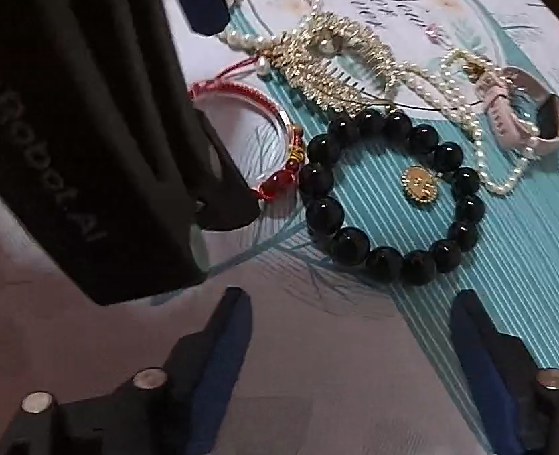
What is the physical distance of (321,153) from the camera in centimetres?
19.0

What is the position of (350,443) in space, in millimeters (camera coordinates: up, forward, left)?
(-85, 146, -25)

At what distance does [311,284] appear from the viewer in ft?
0.558

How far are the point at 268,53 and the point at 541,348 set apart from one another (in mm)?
218

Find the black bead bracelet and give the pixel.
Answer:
(391, 200)

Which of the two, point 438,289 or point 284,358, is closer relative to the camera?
point 284,358

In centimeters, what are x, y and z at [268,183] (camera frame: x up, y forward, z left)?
(1.9, 18.3, 0.5)

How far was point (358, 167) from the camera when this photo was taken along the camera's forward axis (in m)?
0.198

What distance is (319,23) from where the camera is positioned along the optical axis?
0.234 meters

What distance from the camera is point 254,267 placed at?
0.168 metres

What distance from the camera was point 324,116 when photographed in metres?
0.209

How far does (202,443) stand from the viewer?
2.92 inches

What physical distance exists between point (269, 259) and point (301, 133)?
67 mm

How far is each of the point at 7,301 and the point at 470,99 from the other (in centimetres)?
28.0

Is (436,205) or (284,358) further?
(436,205)

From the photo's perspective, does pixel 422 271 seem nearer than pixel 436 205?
Yes

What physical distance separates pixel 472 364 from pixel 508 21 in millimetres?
352

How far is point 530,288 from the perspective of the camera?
0.192 metres
